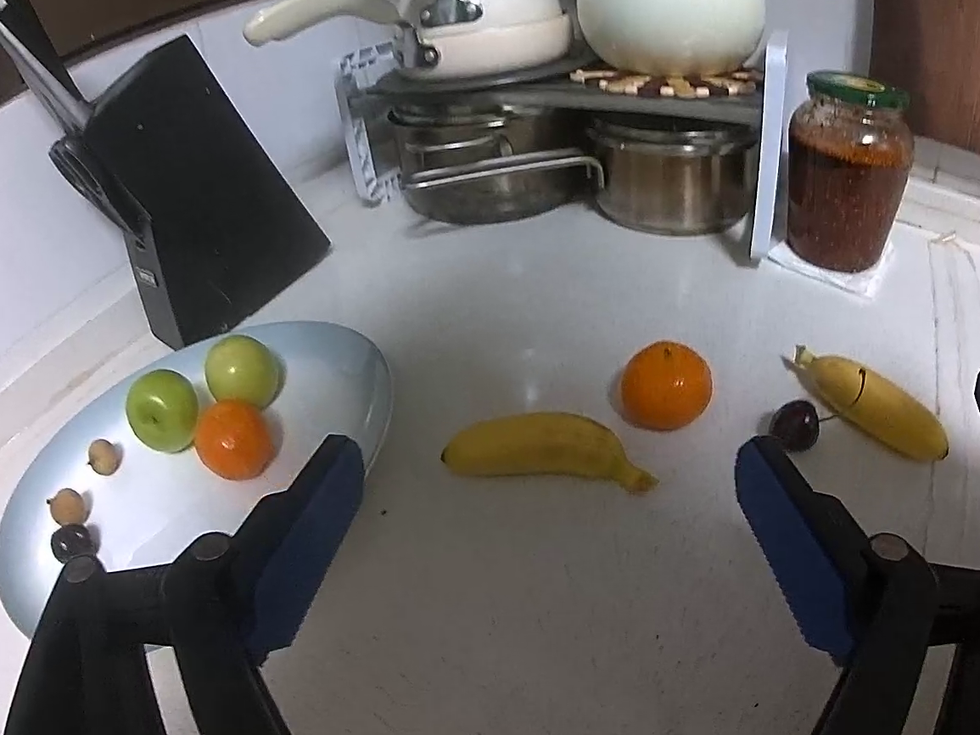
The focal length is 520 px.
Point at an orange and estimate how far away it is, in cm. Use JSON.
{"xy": [665, 383], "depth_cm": 25.1}
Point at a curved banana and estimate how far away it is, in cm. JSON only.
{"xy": [534, 440], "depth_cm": 23.9}
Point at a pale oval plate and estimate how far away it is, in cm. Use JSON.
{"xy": [147, 513], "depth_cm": 21.9}
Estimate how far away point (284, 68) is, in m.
0.45
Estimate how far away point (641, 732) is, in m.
0.14
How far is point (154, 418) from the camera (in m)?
0.24
